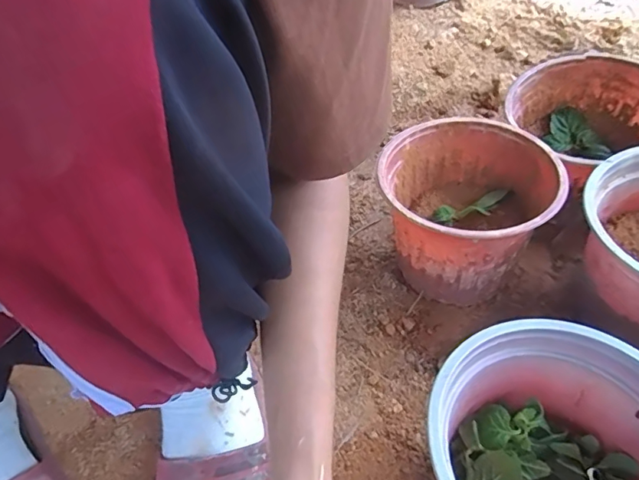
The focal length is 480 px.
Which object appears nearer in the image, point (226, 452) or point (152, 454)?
point (226, 452)

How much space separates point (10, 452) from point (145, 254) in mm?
357

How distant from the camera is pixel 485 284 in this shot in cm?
49.2

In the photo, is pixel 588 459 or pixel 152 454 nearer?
pixel 588 459

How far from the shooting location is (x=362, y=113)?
255 millimetres

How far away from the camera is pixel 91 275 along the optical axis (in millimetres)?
144

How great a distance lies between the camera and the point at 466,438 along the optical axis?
378mm

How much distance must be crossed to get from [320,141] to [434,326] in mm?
334

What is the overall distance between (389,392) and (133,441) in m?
0.247

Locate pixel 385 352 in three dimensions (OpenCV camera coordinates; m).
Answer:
(0.069, 0.118, 0.506)

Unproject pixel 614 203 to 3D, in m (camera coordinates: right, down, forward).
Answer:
(0.298, -0.037, 0.488)

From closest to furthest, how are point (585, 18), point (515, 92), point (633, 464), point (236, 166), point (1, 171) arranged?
point (1, 171)
point (236, 166)
point (633, 464)
point (515, 92)
point (585, 18)

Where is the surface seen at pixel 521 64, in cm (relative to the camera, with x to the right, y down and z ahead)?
(35.4, -30.8, 84.8)

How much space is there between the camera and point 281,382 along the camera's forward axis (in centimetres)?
30.9

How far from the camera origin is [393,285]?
1.815 ft

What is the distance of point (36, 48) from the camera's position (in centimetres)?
9.2

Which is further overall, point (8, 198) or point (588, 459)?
point (588, 459)

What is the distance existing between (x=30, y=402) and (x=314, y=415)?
1.141 feet

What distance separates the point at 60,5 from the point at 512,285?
21.25 inches

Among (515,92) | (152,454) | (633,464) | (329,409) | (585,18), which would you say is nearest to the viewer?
(329,409)

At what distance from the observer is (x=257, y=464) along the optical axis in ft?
1.292

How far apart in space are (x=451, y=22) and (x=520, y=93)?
19.42 inches

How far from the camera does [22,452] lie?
1.309 ft
